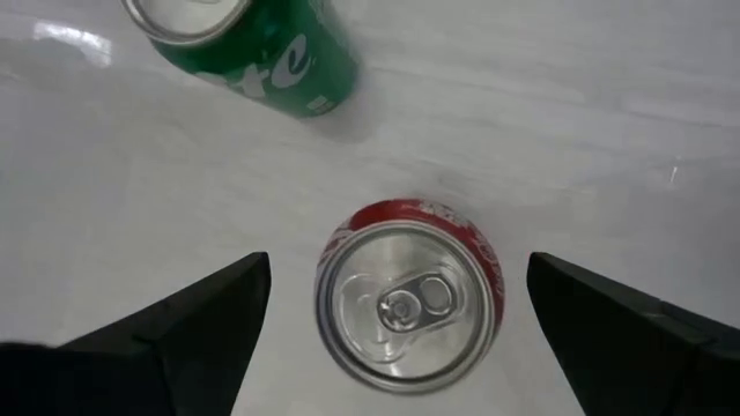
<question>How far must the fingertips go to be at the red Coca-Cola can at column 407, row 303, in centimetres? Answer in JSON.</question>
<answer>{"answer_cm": 1.5}</answer>
